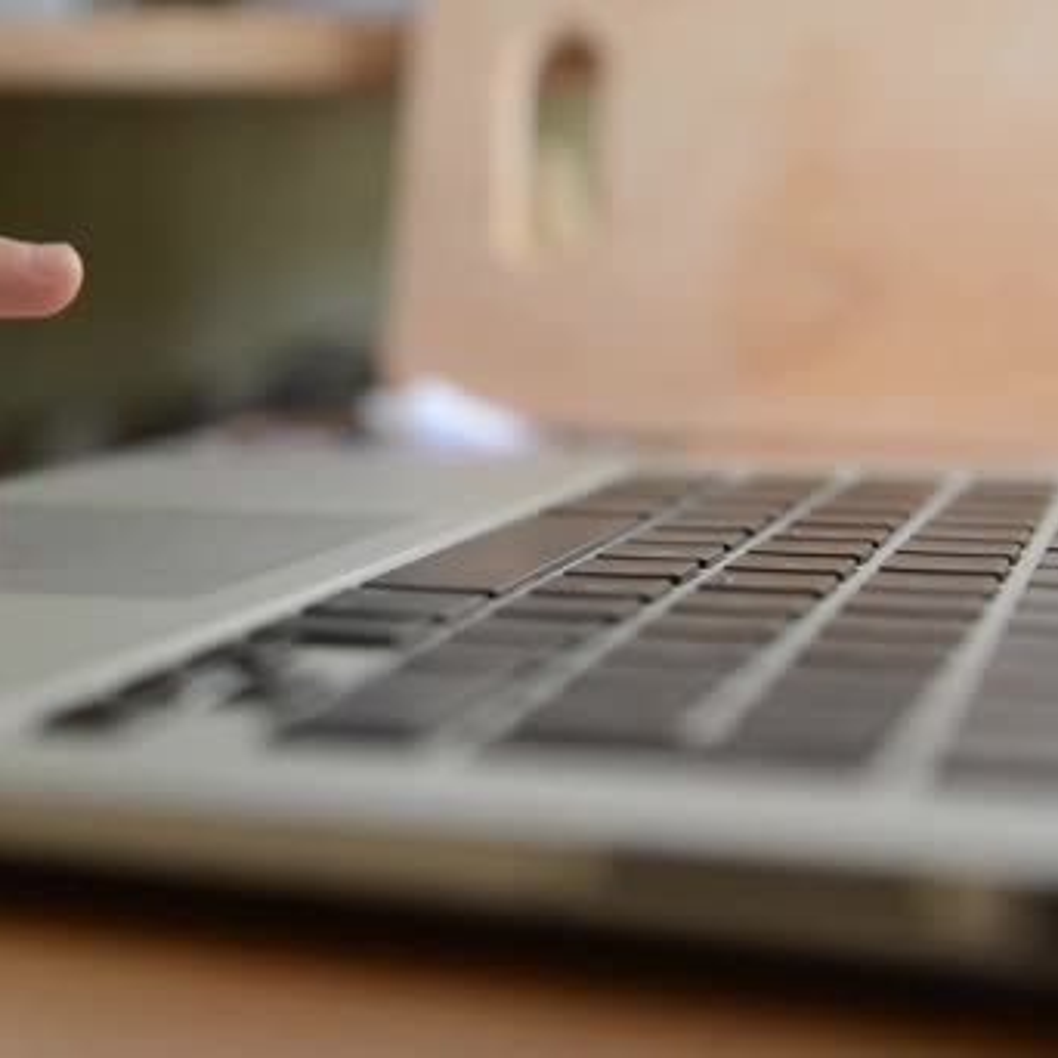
Let me know the depth of the spacebar key seen at (505,555). (Unit: cm) Tell me briefly. -> About 38 centimeters from the camera.
